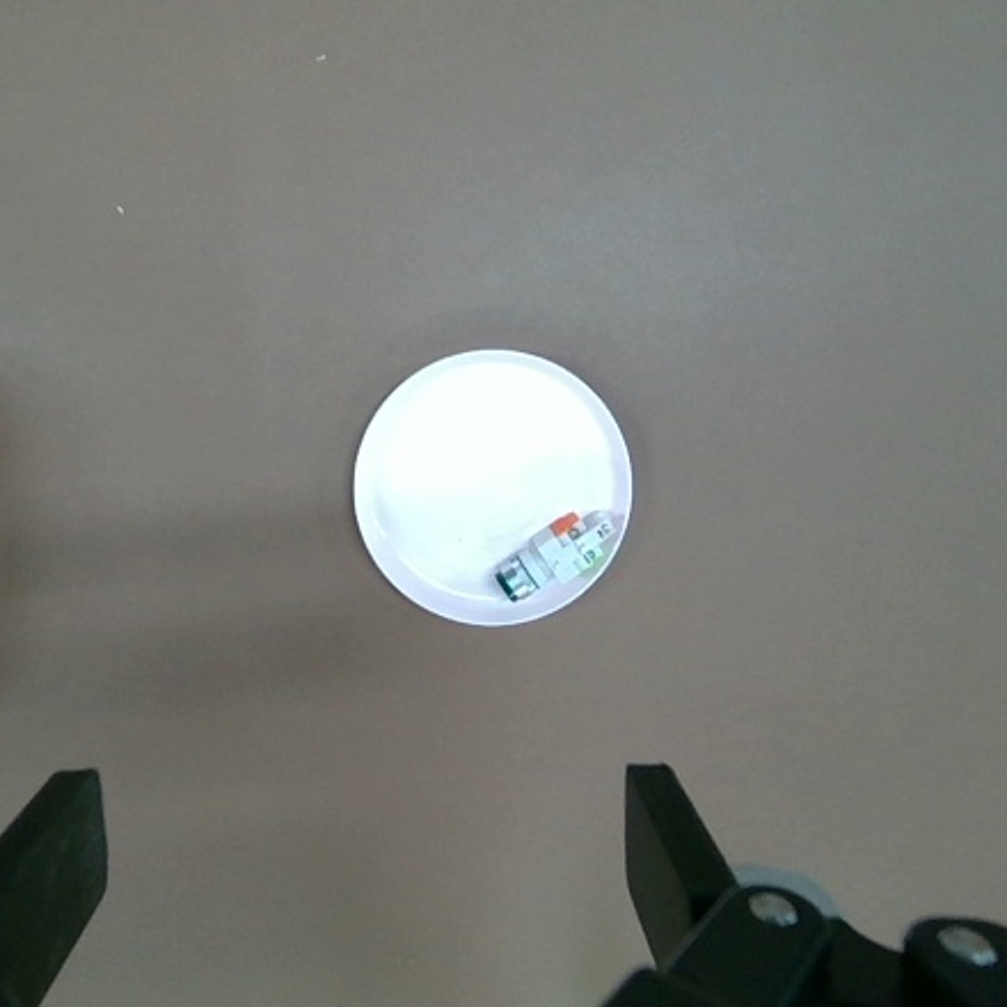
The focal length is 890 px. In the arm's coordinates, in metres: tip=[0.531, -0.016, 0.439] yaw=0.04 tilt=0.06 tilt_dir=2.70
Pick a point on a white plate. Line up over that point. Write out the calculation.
White plate: pixel (493, 445)
Spot straight below the gripper: (435, 490)
Gap right in the image ≈ 0.039 m
Gap up in the image ≈ 0.030 m
Image right, in the arm's axes = (cos(yaw), sin(yaw)) = (cos(0.04), sin(0.04)) = (0.999, 0.040)
Image up, in the arm's axes = (-sin(yaw), cos(yaw)) = (-0.040, 0.999)
Move = gap right * image right + gap up * image up = 0.039 * (0.999, 0.040) + 0.030 * (-0.040, 0.999) = (0.038, 0.032) m
Target = tip + move = (0.531, -0.016) + (0.038, 0.032) = (0.569, 0.016) m
Distance to move = sqrt(0.038^2 + 0.032^2) = 0.050 m
Lined up already (within 0.02 m)? 0.050 >= 0.02, so no
